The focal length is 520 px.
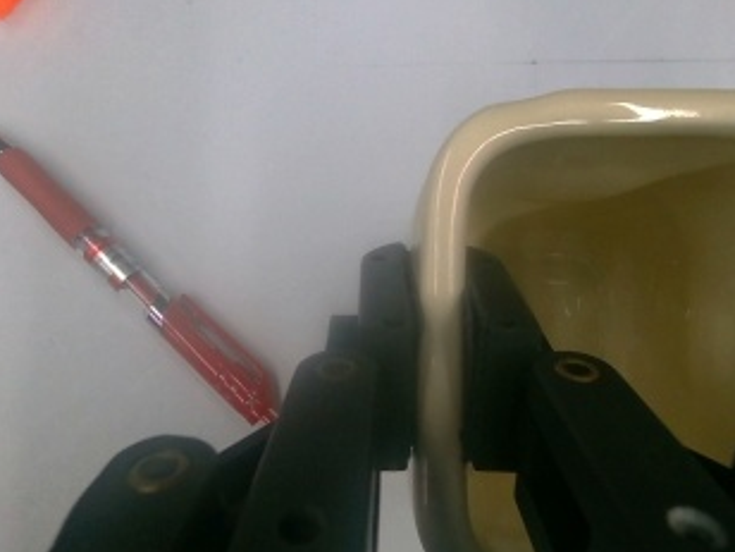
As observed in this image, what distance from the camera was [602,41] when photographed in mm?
196

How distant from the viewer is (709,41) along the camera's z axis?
19.7 cm

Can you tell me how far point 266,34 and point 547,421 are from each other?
178 millimetres

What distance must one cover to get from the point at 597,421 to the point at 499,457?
0.070ft

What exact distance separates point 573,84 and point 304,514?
0.192 m

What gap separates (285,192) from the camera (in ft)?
0.615

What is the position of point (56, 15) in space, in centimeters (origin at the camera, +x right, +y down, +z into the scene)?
(-11.3, -9.5, 19.1)

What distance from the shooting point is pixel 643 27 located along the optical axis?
0.197m

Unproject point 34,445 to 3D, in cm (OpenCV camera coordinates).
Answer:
(-11.2, 5.7, 17.7)

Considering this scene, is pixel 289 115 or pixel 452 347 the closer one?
pixel 452 347

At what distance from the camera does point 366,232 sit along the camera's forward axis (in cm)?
18.7

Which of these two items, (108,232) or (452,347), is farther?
(108,232)

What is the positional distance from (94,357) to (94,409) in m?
0.018

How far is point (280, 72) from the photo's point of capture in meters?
0.191

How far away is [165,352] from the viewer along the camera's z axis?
0.181 metres

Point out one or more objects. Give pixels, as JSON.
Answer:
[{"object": "cream cup", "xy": [645, 142]}]

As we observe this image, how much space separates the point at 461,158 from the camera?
88 mm

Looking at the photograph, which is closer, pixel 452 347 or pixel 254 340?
pixel 452 347
